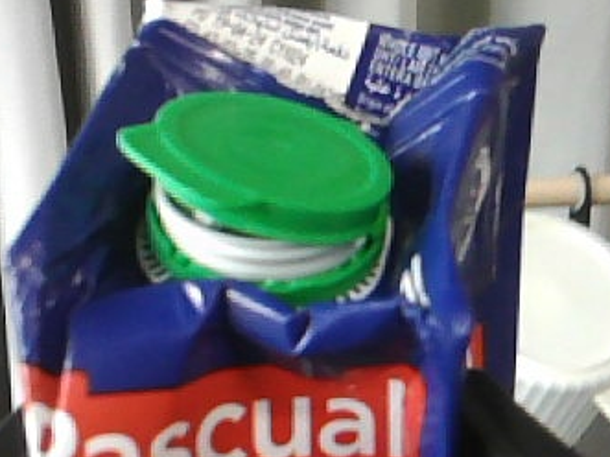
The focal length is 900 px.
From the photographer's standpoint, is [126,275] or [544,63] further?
[544,63]

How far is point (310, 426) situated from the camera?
0.09m

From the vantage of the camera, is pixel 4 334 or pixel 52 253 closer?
pixel 52 253

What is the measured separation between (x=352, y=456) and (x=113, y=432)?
0.081 ft

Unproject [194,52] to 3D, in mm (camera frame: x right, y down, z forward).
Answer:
(-15, -24, 120)

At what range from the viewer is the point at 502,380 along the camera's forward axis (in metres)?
0.14

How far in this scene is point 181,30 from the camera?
4.79 inches

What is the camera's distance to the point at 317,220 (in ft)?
0.30

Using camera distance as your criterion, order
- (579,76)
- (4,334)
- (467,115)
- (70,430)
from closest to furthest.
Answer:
(70,430), (467,115), (579,76), (4,334)

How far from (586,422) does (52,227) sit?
0.979 feet

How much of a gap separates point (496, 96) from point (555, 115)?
0.45 m

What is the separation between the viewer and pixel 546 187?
1.290 feet

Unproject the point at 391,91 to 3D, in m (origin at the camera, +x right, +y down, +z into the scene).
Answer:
(0.012, -0.019, 0.122)

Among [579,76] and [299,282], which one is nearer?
[299,282]

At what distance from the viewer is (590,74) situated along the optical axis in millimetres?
525

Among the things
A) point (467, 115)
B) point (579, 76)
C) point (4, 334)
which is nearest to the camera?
point (467, 115)

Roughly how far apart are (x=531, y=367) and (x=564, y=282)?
4.0cm

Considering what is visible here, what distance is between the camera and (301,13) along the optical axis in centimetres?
12.7

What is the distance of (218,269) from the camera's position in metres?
0.09

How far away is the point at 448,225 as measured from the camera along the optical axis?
0.320 feet

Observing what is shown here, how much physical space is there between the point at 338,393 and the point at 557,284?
268 millimetres

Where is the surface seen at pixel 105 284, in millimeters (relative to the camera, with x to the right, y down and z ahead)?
(-21, 6, 94)

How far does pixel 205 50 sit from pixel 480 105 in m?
0.04
